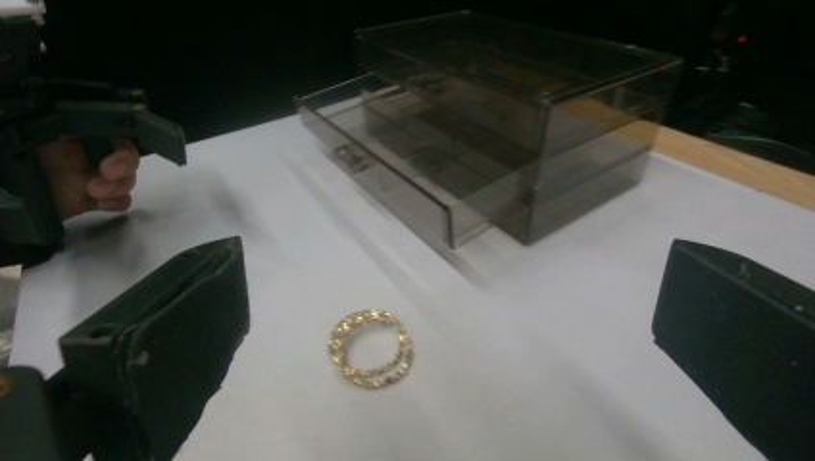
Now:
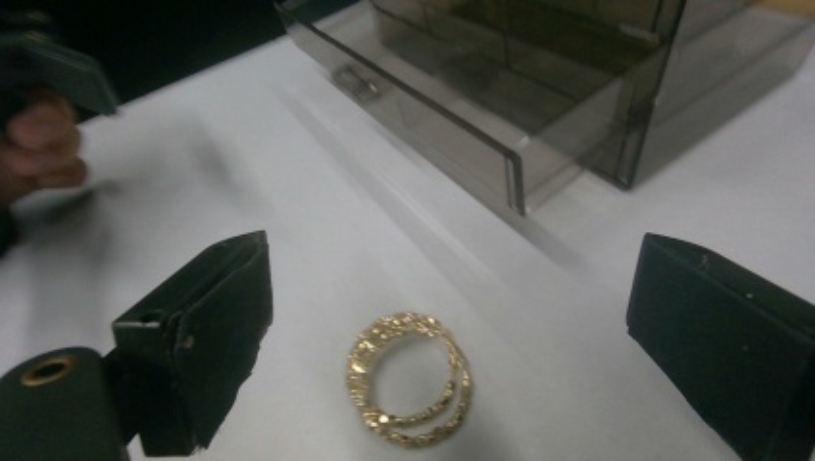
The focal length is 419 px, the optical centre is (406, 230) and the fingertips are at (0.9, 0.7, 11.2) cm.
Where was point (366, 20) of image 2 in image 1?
[359, 115]
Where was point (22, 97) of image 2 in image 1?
[114, 144]
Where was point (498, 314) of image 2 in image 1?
[434, 314]
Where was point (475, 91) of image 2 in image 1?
[431, 172]
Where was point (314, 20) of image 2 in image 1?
[319, 108]
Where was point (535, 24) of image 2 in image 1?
[471, 134]
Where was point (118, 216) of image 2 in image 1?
[148, 237]
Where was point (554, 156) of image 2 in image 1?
[475, 215]
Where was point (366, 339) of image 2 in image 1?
[344, 323]
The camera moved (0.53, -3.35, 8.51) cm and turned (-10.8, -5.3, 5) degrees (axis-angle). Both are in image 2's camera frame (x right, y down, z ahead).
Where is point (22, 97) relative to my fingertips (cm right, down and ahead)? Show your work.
In image 1: (114, 144)
Lens distortion: small
Without the rotation = (114, 144) rotated by (10.8, 5.3, -5) degrees = (146, 90)
Disparity in x = 146 - 22 = 124 px
Pixels from centre = 146 - 406 = -260 px
Depth = (focal length * move right - pixels from centre * move ahead) / disparity = (419 * 0.53 - (-260) * 8.51) / 124 = (222.07 - (-2212.6)) / 124 = 2434.67 / 124 = 19.6 cm
Right of the camera ~ -18.1 cm
Down from the camera ~ -6.3 cm
From the fingertips = (right, down, depth) - fingertips = (-18.1, -6.3, 19.6) - (0.9, 0.7, 11.2) = (-19.0, -7.0, 8.4) cm
Is that point where the fingertips would close? no
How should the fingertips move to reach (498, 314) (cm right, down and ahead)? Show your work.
In image 1: (434, 314)
Lens distortion: small
Without the rotation = (434, 314) rotated by (10.8, 5.3, -5) degrees = (476, 230)
Disparity in y = 230 - 314 = -84 px
Pixels from centre = 230 - 230 = 0 px
Depth = (focal length * move down - pixels from centre * move ahead) / disparity = (419 * (-3.35) - 0 * 8.51) / (-84) = (-1403.65 - 0) / (-84) = -1403.65 / (-84) = 16.7 cm
Right of the camera = (x - centre x) * depth / focal length = (498 - 406) * 16.7 / 419 = 3.7 cm
Down from the camera = (y - centre y) * depth / focal length = (314 - 230) * 16.7 / 419 = 3.3 cm
From the fingertips = (right, down, depth) - fingertips = (3.7, 3.3, 16.7) - (0.9, 0.7, 11.2) = (2.8, 2.6, 5.5) cm
Is that point where the fingertips would close? no
